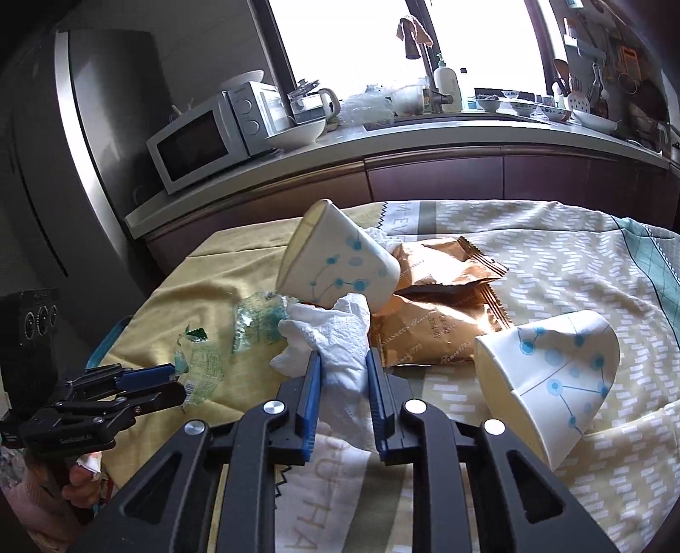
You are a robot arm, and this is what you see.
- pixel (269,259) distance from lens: 32 cm
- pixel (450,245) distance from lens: 24 cm
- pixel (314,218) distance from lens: 17 cm
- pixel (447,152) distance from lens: 49 cm
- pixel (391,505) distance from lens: 11 cm
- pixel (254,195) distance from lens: 58 cm
